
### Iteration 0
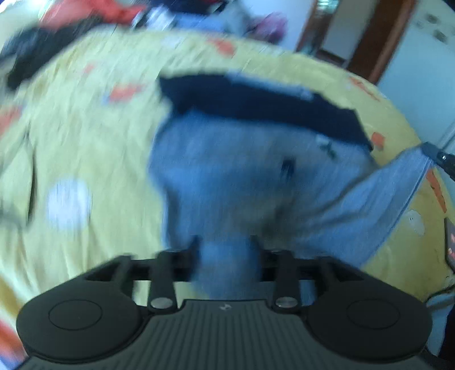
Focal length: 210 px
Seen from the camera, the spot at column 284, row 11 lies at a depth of 1641 mm.
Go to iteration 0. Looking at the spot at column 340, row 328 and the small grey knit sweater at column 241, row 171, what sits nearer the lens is the spot at column 340, row 328.

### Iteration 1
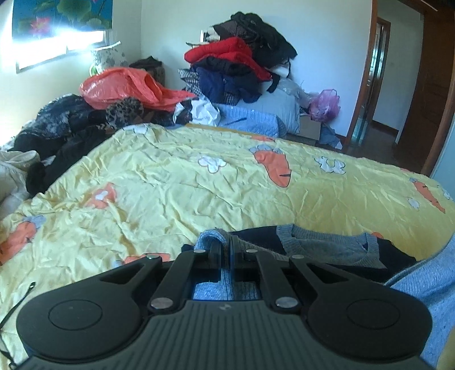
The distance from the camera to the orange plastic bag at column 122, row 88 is 735 mm.
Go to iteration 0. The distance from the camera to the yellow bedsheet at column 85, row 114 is 290 mm.
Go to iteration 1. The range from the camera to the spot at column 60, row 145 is 584 mm.
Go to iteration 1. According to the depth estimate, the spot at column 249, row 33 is 1395 mm from the camera.
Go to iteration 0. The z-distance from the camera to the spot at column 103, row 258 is 184 mm.
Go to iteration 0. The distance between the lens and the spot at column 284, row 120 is 354 mm.
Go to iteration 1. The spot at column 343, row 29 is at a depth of 1434 mm.
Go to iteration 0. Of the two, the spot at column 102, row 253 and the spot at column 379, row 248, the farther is the spot at column 379, row 248.
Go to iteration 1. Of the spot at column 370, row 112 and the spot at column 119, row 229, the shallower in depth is the spot at column 119, row 229.
